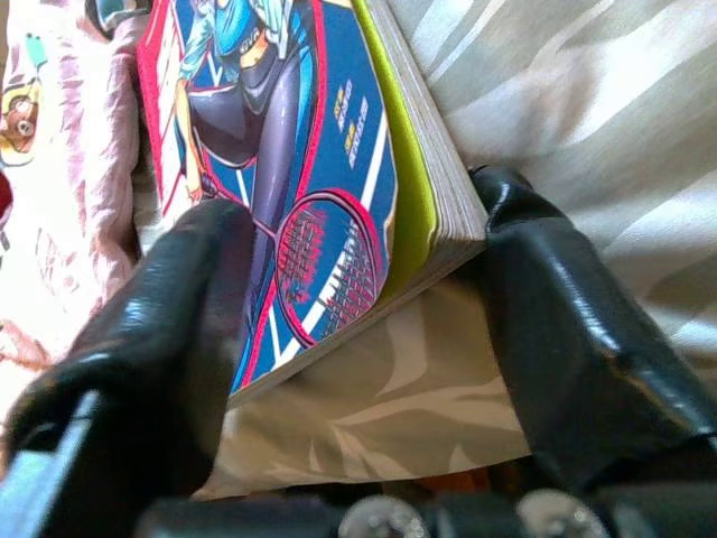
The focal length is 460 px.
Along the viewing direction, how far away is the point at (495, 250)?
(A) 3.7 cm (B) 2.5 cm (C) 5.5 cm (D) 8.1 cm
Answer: (D) 8.1 cm
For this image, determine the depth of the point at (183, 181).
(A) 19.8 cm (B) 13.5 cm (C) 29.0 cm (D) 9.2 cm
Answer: (A) 19.8 cm
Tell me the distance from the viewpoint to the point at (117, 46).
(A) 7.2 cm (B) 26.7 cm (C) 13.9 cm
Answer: (B) 26.7 cm
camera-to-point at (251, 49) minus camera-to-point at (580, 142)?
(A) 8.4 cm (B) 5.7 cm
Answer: (B) 5.7 cm
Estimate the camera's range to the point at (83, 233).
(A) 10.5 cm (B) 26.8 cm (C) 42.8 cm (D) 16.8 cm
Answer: (B) 26.8 cm
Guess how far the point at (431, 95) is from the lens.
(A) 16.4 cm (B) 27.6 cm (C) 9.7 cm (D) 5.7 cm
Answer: (C) 9.7 cm
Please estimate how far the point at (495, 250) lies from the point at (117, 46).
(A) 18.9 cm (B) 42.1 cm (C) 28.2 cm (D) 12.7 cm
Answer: (C) 28.2 cm
